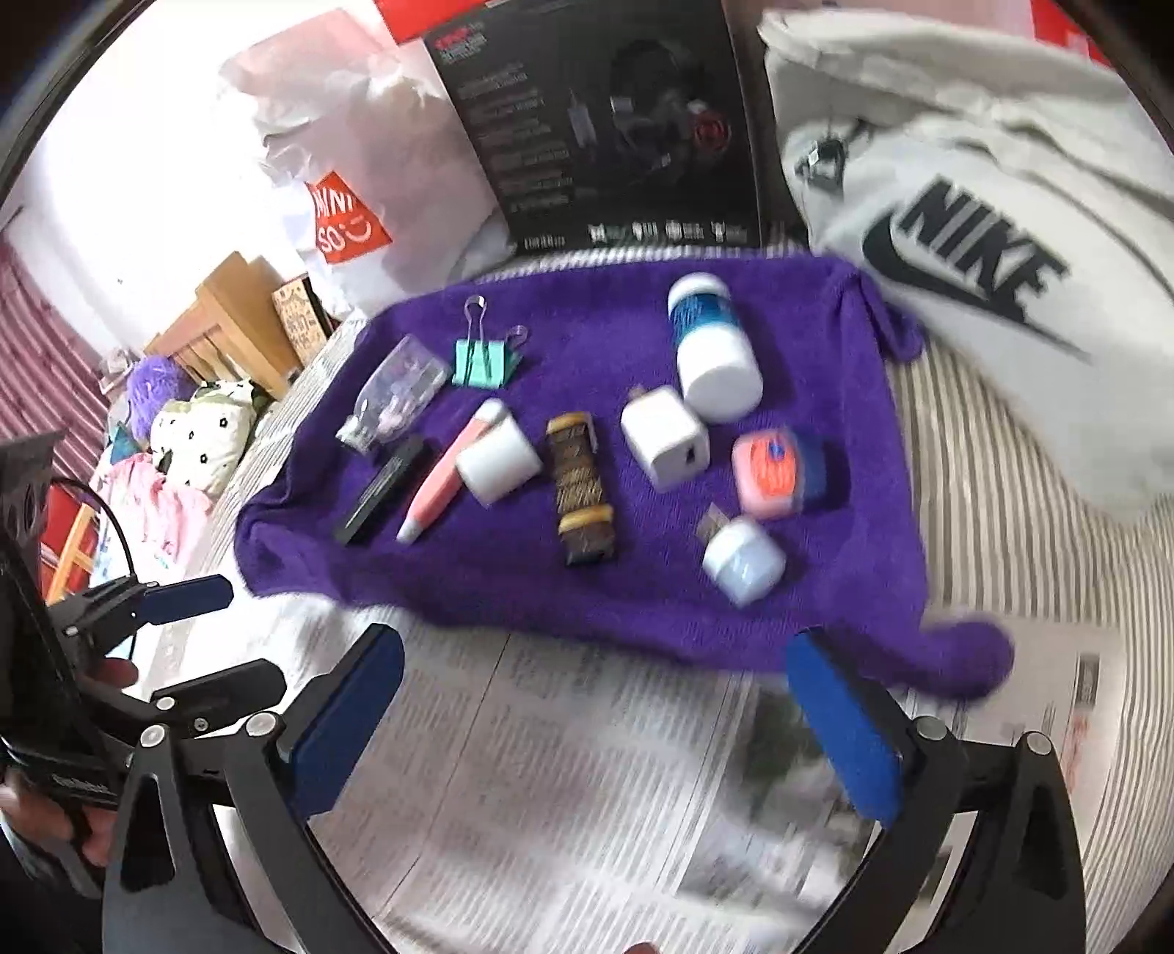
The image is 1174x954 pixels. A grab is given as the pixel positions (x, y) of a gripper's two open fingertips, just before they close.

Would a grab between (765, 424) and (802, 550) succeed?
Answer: Yes

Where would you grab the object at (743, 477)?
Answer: [[761, 426], [802, 549]]

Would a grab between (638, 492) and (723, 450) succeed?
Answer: Yes

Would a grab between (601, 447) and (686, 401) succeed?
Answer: No

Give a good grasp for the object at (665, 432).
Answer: [[626, 484], [716, 432]]

